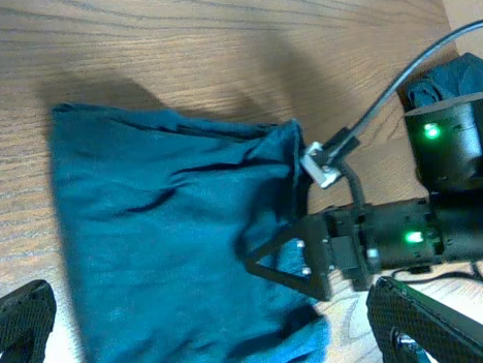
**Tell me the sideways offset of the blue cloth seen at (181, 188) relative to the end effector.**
3.0 cm left

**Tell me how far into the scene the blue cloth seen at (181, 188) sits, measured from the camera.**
about 32.8 cm

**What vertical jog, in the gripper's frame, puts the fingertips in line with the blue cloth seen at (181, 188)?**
8.2 cm down

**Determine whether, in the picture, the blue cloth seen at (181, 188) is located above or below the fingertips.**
above

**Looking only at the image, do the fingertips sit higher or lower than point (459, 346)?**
higher

